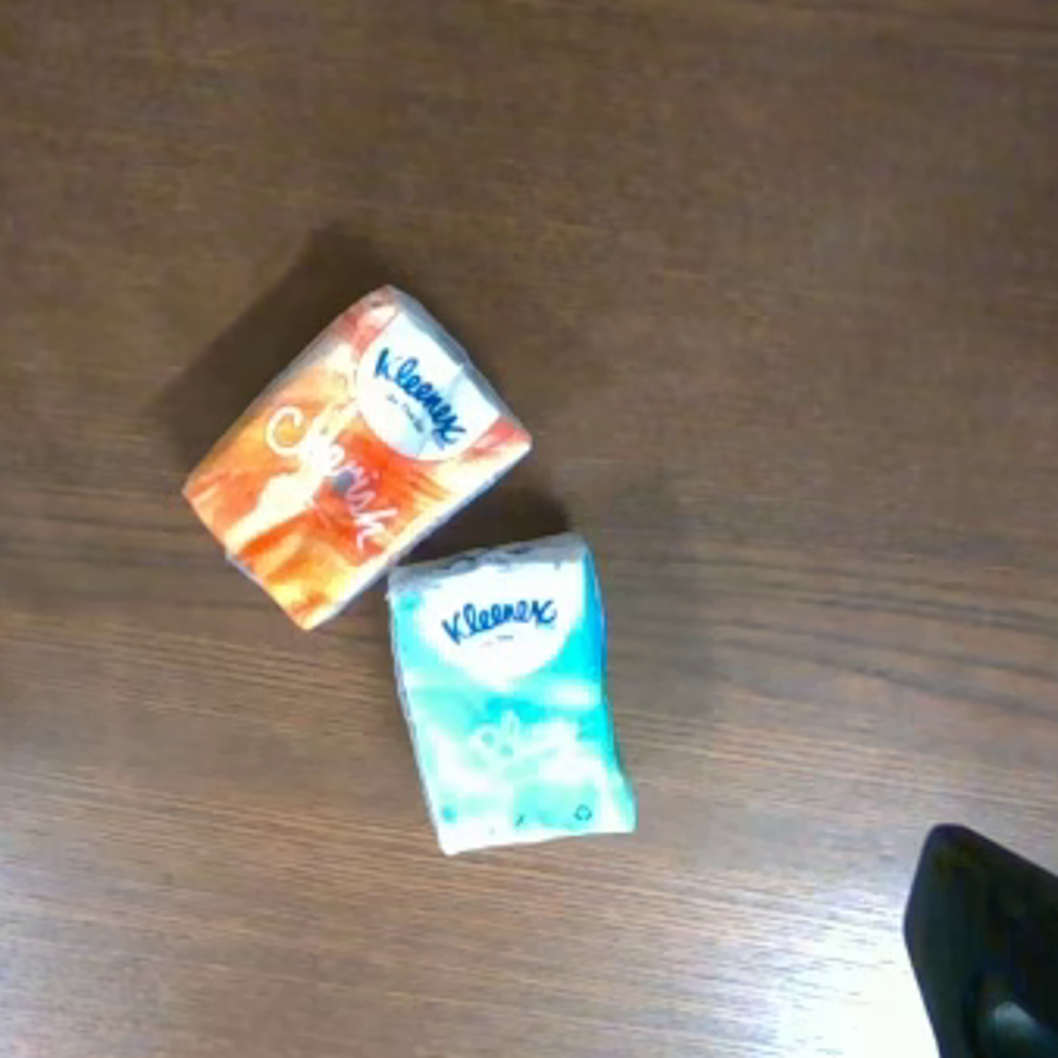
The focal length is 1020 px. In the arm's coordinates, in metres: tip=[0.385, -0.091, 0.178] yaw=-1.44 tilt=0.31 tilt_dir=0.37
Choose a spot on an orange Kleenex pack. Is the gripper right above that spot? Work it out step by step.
Orange Kleenex pack: pixel (374, 436)
Spot straight below the gripper: (462, 566)
Error right in the picture ≈ -0.023 m
Error up in the picture ≈ 0.032 m
Picture right, in the arm's axes = (cos(yaw), sin(yaw)) = (cos(-1.44), sin(-1.44)) = (0.130, -0.991)
Picture up, in the arm's axes = (-sin(yaw), cos(yaw)) = (0.991, 0.130)
Move = error right × picture right + error up × picture up = -0.023 × (0.130, -0.991) + 0.032 × (0.991, 0.130) = (0.029, 0.027) m
New position = tip + move = (0.385, -0.091) + (0.029, 0.027) = (0.414, -0.064) m
Distance to move = √(0.029² + 0.027²) = 0.040 m
Lined up (within 0.02 m)? 0.040 ≥ 0.02, so no
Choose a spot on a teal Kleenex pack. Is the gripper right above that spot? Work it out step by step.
Teal Kleenex pack: pixel (499, 627)
Spot straight below the gripper: (462, 566)
Error right in the picture ≈ 0.009 m
Error up in the picture ≈ -0.014 m
Picture right, in the arm's axes = (cos(yaw), sin(yaw)) = (cos(-1.44), sin(-1.44)) = (0.130, -0.991)
Picture up, in the arm's axes = (-sin(yaw), cos(yaw)) = (0.991, 0.130)
Move = error right × picture right + error up × picture up = 0.009 × (0.130, -0.991) + (-0.014) × (0.991, 0.130) = (-0.013, -0.011) m
New position = tip + move = (0.385, -0.091) + (-0.013, -0.011) = (0.372, -0.102) m
Distance to move = √((-0.013)² + (-0.011)²) = 0.017 m
Lined up (within 0.02 m)? 0.017 < 0.02, so yes
